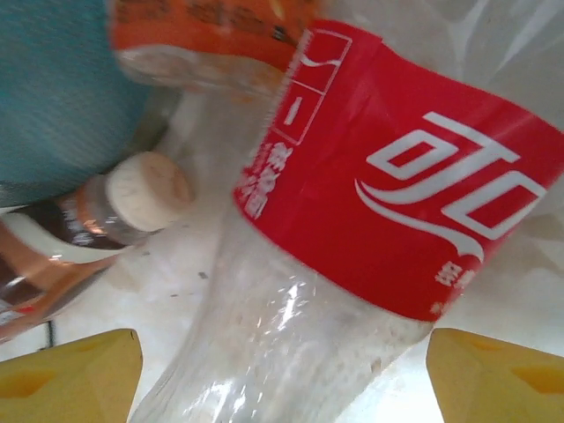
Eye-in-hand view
* **farther-by the spot at pixel <223, 289> vs the spot at pixel <534, 22>:** 2.1 inches
* **the spot at pixel <144, 262> compared to the spot at pixel <325, 407>, nearer:** the spot at pixel <325, 407>
* **lens-to-spot at pixel <485, 367> distance:** 2.7 inches
* **depth of the spot at pixel <137, 182>:** 5.4 inches
* **camera-to-spot at pixel <490, 382> distance:** 2.7 inches
* **estimated 3D distance, the spot at pixel <485, 367> to the spot at pixel <490, 382>:** 0.1 inches
